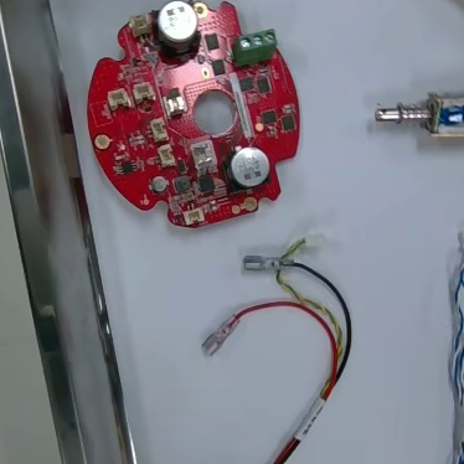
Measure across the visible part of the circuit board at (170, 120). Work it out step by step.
Actual size ≈ 8.9 cm
Endpoints: (92, 140), (294, 89)
Size in the image = √((294 − 92)² + (140 − 89)²) = 208 px
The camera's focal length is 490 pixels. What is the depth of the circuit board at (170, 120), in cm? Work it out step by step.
Depth = focal length × actual size ÷ size in the image = 490 × 8.9 ÷ 208 = 21.0 cm
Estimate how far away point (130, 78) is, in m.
0.203
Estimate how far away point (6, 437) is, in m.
0.252
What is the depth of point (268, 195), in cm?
21.6
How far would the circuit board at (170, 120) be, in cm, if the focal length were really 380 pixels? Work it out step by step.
Depth = focal length × actual size ÷ size in the image = 380 × 8.9 ÷ 208 = 16.3 cm
